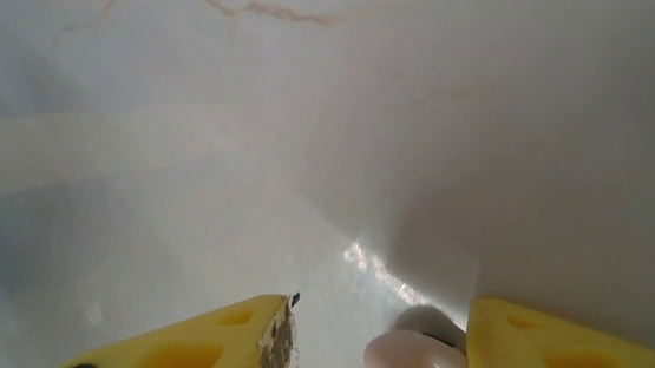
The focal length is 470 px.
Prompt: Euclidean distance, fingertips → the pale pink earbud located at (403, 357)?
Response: The fingertips are 1.1 cm from the pale pink earbud located at (403, 357).

